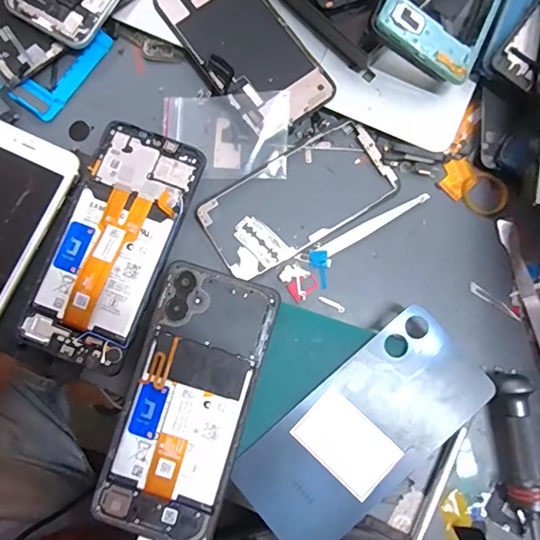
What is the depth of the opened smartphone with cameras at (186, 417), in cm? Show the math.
Endpoints: (224, 274), (149, 539)
Real size ~ 17.2 cm
Size in pixels = sqrt((224 - 149)**2 + (539 - 274)**2) = 275 px
Focal length ~ 460 px
Distance = focal length * real size / size in pixels = 460 * 17.2 / 275 = 28.8 cm
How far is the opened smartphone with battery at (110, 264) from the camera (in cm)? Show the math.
Endpoints: (153, 133), (57, 359)
Real size ~ 16.4 cm
Size in pixels = sqrt((153 - 57)**2 + (359 - 133)**2) = 246 px
Distance = focal length * real size / size in pixels = 460 * 16.4 / 246 = 30.7 cm
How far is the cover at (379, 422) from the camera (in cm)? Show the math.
Endpoints: (264, 521), (456, 345)
Real size ~ 16.4 cm
Size in pixels = sqrt((456 - 264)**2 + (521 - 345)**2) = 260 px
Distance = focal length * real size / size in pixels = 460 * 16.4 / 260 = 29.0 cm
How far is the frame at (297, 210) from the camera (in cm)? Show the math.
Endpoints: (215, 251), (380, 151)
Real size ~ 14.0 cm
Size in pixels = sqrt((380 - 215)**2 + (251 - 151)**2) = 193 px
Distance = focal length * real size / size in pixels = 460 * 14.0 / 193 = 33.4 cm
